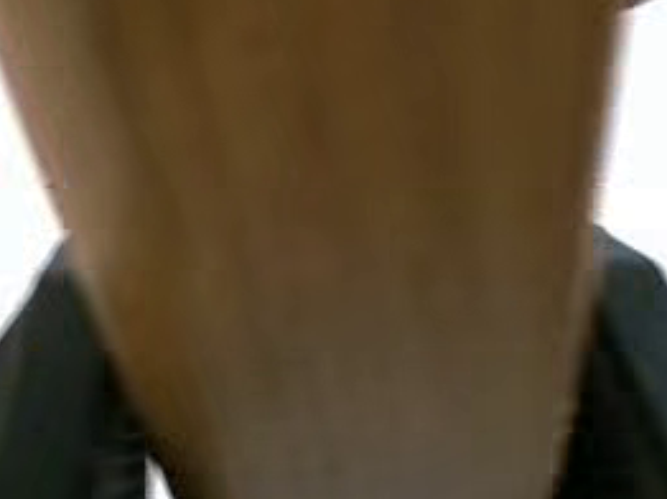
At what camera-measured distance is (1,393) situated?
0.205 ft

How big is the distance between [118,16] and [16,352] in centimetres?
2.8

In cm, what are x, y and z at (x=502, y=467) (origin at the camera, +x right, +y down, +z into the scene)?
(1.0, 1.3, 6.6)

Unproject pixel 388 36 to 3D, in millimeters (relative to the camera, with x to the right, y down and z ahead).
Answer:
(3, -10, 47)

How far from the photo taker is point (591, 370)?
0.07m

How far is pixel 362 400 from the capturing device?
2.39 inches

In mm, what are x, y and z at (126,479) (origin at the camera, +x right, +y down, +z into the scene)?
(-14, 15, 66)

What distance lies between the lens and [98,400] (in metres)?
0.06

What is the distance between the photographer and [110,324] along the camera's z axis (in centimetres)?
6.1

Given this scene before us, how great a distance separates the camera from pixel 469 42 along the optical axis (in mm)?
48

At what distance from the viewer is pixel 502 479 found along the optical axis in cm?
6.7

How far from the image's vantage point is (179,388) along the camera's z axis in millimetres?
61

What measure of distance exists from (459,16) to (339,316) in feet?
0.06

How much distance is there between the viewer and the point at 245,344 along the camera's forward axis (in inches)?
2.27
